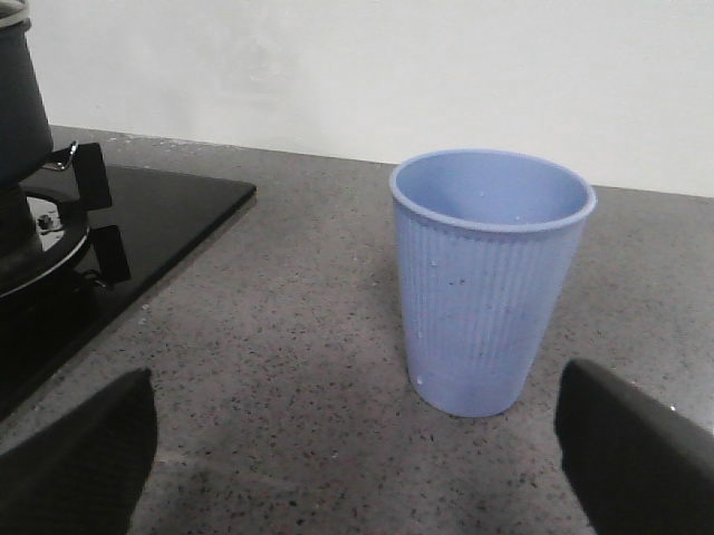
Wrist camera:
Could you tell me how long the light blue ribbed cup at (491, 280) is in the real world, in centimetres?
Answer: 11.9 cm
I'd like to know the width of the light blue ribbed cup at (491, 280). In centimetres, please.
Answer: 6.7 cm
